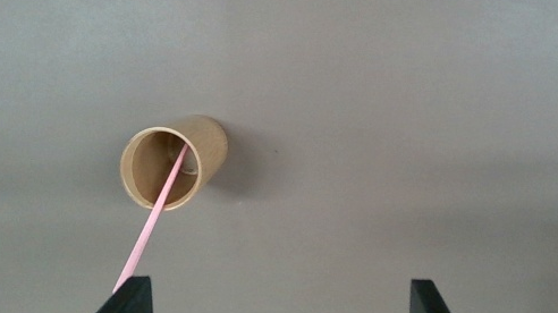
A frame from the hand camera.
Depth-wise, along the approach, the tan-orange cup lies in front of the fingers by 0.308 meters.
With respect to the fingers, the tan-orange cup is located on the left.
